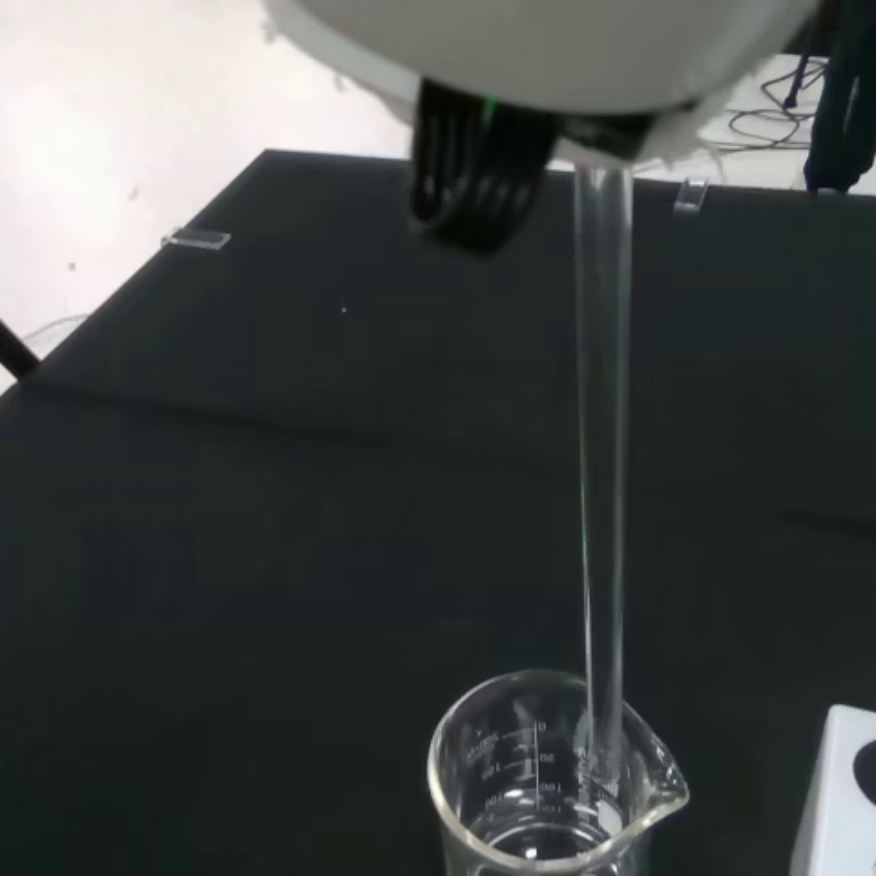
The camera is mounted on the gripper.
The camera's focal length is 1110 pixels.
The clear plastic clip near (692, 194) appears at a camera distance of 789 mm.
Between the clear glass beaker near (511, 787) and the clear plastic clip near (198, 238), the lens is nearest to the clear glass beaker.
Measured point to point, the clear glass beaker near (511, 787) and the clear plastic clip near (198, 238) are 529 mm apart.
